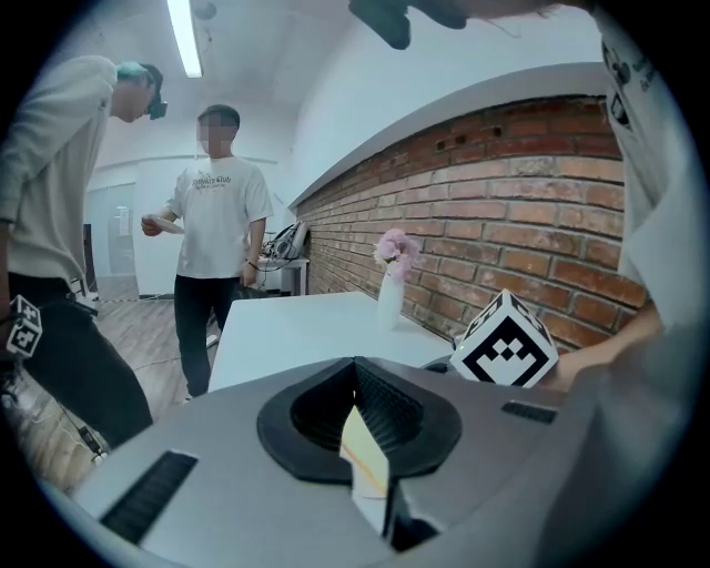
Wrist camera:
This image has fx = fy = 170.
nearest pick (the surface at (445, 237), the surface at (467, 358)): The surface at (467, 358).
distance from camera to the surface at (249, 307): 54.7 cm.
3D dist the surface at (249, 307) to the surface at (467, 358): 64.6 cm.
